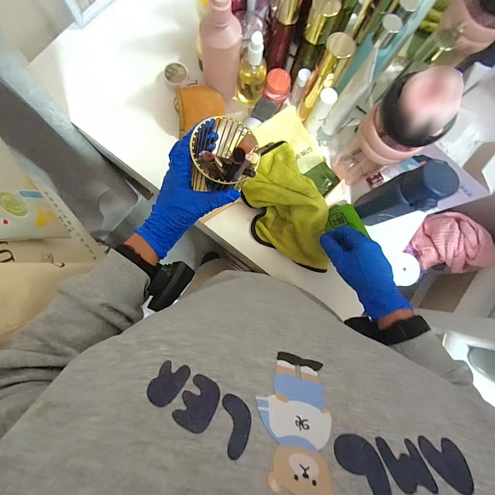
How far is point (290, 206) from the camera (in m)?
0.449
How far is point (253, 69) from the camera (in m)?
0.430
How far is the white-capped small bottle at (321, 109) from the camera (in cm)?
46.4
